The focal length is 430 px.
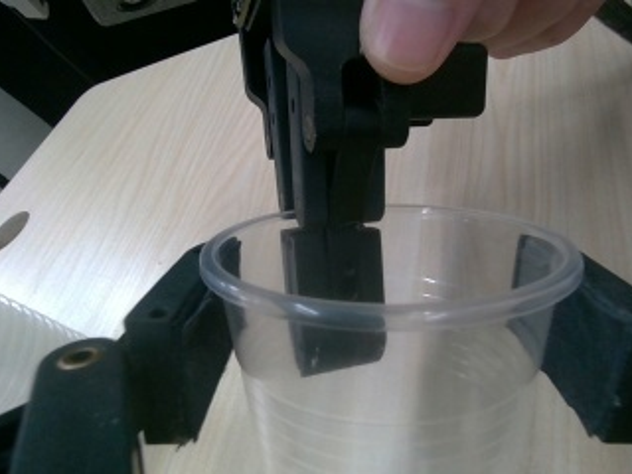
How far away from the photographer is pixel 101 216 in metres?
0.36

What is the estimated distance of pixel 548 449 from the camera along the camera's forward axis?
134 mm

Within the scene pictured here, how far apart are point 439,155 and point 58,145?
0.46m

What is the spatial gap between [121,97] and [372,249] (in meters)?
0.50

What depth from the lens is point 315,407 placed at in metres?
0.06

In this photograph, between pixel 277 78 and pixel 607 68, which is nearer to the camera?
pixel 277 78

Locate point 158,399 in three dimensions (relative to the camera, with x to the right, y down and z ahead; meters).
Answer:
(-0.025, 0.026, 0.070)

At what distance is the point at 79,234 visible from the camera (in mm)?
356

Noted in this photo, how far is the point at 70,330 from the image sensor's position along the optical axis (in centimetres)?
21.6

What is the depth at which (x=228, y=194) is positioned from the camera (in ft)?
0.97

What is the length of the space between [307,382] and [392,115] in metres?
0.05

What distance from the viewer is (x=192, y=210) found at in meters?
0.30

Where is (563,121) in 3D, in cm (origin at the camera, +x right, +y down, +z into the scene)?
(12.4, -5.8, 20.8)

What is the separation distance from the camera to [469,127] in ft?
0.77

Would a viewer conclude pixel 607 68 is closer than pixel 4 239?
Yes

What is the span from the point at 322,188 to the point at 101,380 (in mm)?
52

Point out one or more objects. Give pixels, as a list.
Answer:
- clear plastic cup [390,334]

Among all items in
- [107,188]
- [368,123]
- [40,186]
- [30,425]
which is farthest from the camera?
[40,186]
